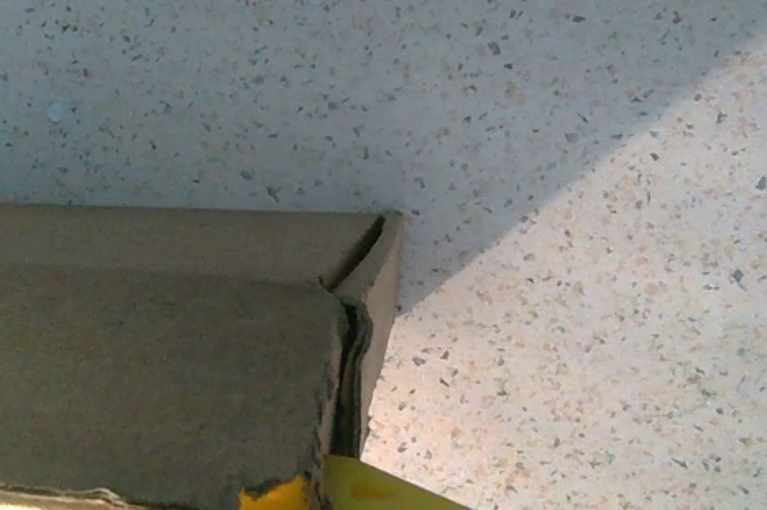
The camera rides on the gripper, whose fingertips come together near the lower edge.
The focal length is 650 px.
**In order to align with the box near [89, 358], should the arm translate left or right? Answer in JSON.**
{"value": "left"}

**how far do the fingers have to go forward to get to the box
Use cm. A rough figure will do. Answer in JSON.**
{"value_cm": 1}

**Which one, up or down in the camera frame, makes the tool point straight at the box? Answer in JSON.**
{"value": "up"}

